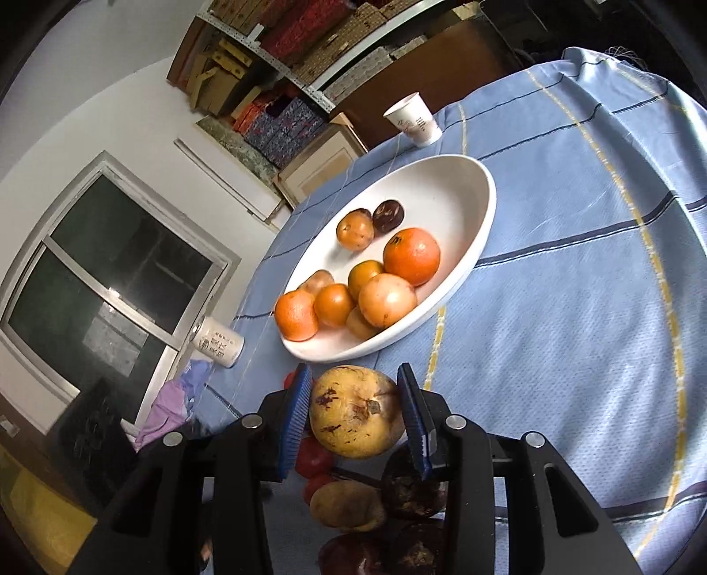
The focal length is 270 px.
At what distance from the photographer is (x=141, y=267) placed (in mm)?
1123

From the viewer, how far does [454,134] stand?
0.35 m

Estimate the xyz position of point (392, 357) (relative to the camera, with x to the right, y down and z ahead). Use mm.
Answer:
(27, 42, 200)

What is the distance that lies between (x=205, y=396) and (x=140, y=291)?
1.09 meters

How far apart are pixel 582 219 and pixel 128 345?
1.63 m

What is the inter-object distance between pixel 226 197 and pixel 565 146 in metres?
1.65

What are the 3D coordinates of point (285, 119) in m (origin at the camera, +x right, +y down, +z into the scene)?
(-0.416, -1.075, 1.310)

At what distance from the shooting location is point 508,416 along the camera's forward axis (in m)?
0.12

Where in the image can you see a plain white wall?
(110, 128)

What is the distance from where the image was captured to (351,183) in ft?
1.83

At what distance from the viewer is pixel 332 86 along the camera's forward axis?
105.3cm

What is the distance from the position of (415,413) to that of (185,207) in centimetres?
161.6

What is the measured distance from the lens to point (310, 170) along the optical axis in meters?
1.40

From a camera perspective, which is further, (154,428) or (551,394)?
(154,428)

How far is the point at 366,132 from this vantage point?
117.6 cm

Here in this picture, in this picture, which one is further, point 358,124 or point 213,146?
point 213,146

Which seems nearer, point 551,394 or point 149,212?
point 551,394

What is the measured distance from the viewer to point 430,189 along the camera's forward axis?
0.927 ft
